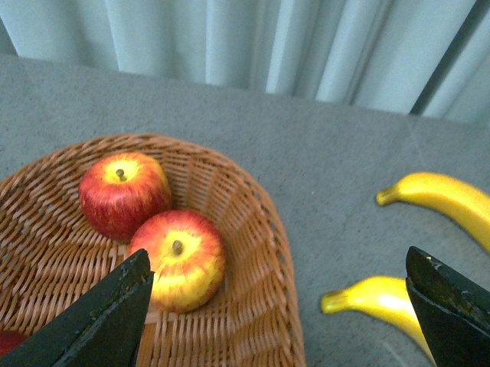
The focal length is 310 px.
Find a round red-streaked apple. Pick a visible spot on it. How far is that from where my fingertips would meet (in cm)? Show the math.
Where the fingertips would meet: at (271, 252), depth ≈ 10.2 cm
Round red-streaked apple: at (182, 242), depth ≈ 21.1 cm
Forward = object depth − fingertip depth = 21.1 − 10.2 = 10.9 cm
Right of the fingertips ≈ -5.2 cm
Down from the fingertips ≈ 1.6 cm
Total distance = √(forward² + right² + down²) = √(10.9² + (-5.2)² + 1.6²) = 12.2 cm
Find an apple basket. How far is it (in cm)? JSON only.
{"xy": [53, 255], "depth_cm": 26.0}
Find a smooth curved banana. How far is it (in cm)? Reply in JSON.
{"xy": [380, 296], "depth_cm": 25.0}
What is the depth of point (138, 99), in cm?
44.6
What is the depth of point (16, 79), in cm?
45.0
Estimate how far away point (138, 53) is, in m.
0.468
